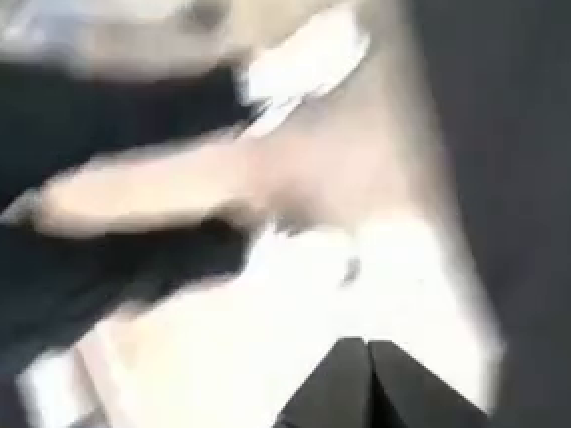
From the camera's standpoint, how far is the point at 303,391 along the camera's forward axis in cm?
8.0

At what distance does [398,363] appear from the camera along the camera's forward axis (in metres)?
0.091

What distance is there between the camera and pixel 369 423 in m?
0.073

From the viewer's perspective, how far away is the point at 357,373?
8.6 centimetres
